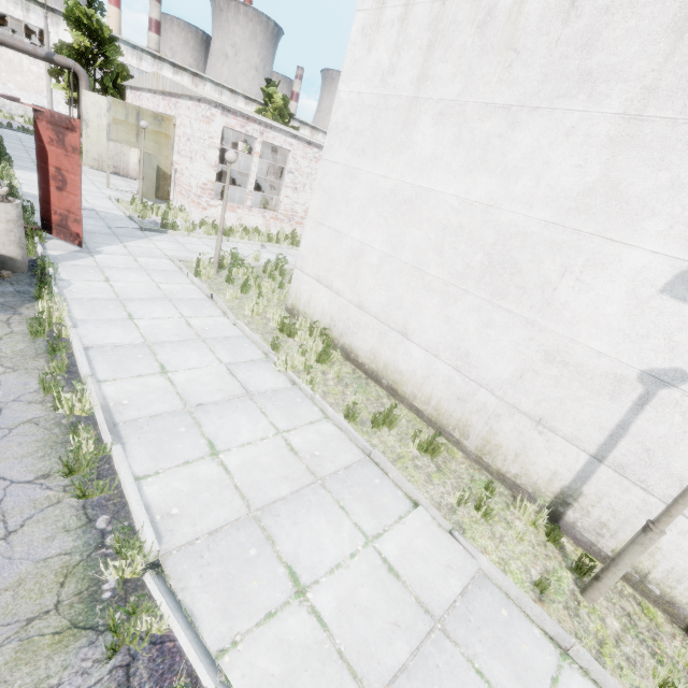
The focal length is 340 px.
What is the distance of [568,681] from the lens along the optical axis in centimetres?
336

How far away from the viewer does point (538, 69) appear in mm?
4824

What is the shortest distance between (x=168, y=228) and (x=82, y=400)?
11.3 metres

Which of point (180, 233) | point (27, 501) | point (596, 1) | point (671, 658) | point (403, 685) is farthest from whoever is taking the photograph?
point (180, 233)

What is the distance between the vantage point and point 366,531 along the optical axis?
4172mm

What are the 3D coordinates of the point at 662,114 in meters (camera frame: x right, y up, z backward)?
(3.70, 2.66, -3.99)

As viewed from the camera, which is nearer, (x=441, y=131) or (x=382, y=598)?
(x=382, y=598)

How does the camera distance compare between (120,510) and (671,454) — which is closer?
(120,510)

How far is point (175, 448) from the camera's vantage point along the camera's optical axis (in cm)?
443

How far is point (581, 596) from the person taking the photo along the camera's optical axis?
4.25 m

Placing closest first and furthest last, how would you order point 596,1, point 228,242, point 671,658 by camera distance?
point 671,658 < point 596,1 < point 228,242

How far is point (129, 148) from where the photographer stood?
813 inches

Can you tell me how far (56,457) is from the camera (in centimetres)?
386

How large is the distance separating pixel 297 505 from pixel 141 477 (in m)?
1.82

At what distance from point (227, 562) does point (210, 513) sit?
592mm

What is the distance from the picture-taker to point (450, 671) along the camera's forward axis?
10.3ft

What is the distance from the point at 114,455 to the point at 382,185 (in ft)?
20.8

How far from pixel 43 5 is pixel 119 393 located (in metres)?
47.3

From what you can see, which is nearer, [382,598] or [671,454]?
[382,598]

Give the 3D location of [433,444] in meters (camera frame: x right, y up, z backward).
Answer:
(1.49, -1.67, -5.72)

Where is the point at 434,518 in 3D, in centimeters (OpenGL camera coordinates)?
(120, -231, -455)

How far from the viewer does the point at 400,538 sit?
13.8 ft

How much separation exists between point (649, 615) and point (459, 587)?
266 cm
